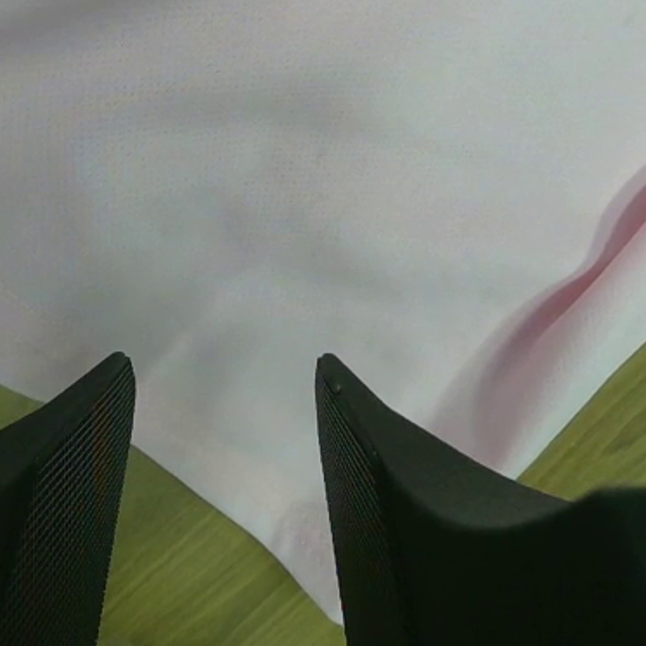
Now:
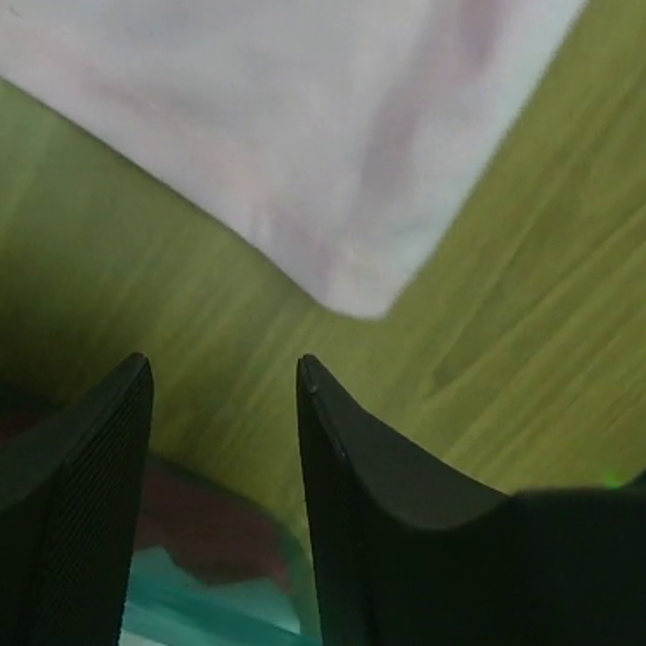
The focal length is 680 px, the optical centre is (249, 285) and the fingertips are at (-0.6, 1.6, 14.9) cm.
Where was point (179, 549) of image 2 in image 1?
out of view
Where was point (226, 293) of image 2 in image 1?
[230, 578]
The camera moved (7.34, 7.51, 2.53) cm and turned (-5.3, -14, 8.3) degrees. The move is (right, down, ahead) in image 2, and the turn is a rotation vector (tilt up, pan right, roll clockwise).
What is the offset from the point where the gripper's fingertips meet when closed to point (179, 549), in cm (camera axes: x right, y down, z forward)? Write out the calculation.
Same point in image 1: out of view, so can't triangulate
Depth: about 20.5 cm
Right of the camera = (x - centre x) * depth / focal length = (179 - 249) * 20.5 / 680 = -2.1 cm
Down from the camera = (y - centre y) * depth / focal length = (549 - 285) * 20.5 / 680 = 8.0 cm
Offset = (right, down, depth) - fingertips = (-2.1, 8.0, 20.5) - (-0.6, 1.6, 14.9) = (-1.5, 6.4, 5.6) cm
Is that point where the fingertips would close? no
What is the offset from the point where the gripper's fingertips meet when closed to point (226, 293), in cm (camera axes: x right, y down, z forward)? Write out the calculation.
Same point in image 1: (230, 578)
Lens distortion: small
Without the rotation = (230, 578) rotated by (5.3, 14, -8.3) degrees = (434, 501)
Disparity in x = 434 - 226 = 208 px
Pixels from centre = 434 - 249 = 185 px
Depth = (focal length * move right - pixels from centre * move ahead) / disparity = (680 * 7.34 - 185 * 2.53) / 208 = (4991.2 - 468.05) / 208 = 4523.15 / 208 = 21.7 cm
Right of the camera = (x - centre x) * depth / focal length = (226 - 249) * 21.7 / 680 = -0.7 cm
Down from the camera = (y - centre y) * depth / focal length = (293 - 285) * 21.7 / 680 = 0.3 cm
Offset = (right, down, depth) - fingertips = (-0.7, 0.3, 21.7) - (-0.6, 1.6, 14.9) = (-0.1, -1.3, 6.8) cm
Is that point where the fingertips would close? no
